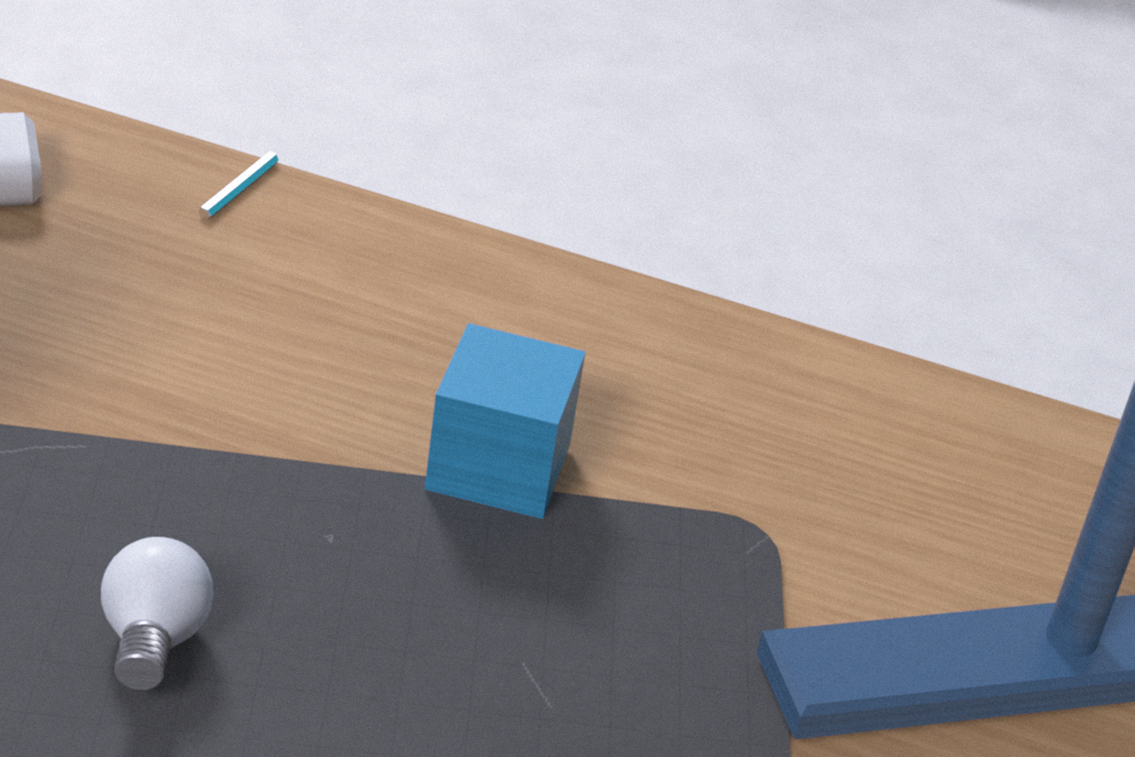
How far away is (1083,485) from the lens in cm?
67.4

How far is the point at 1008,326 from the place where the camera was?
6.033 ft

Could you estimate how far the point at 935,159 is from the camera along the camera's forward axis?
6.631 feet

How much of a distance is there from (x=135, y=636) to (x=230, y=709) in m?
0.030

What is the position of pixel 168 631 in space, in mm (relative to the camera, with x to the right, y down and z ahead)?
(-95, 61, 557)

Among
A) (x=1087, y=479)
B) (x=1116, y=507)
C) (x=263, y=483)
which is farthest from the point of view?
(x=1087, y=479)

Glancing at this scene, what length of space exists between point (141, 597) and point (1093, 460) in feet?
0.943

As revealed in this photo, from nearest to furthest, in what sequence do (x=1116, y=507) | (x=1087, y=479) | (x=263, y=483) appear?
(x=1116, y=507) < (x=263, y=483) < (x=1087, y=479)

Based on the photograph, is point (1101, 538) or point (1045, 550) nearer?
point (1101, 538)

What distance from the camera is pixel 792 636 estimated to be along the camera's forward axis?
59.0 centimetres

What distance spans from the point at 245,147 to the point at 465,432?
1.319 meters

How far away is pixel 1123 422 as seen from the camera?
556 mm

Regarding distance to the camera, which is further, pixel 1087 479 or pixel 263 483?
pixel 1087 479

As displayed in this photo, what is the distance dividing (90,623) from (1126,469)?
25.6 centimetres

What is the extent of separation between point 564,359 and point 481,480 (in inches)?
1.57

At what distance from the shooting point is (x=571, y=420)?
0.643 meters

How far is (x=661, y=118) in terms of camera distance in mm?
2018

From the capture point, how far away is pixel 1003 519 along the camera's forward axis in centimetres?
65.7

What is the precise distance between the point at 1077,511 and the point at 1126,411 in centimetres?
11.5

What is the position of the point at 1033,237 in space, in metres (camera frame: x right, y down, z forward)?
(0.389, -0.118, 1.945)

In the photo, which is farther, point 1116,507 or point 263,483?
point 263,483

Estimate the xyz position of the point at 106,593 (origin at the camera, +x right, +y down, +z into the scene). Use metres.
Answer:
(-0.111, 0.052, 0.562)

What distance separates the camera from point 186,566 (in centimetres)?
56.3
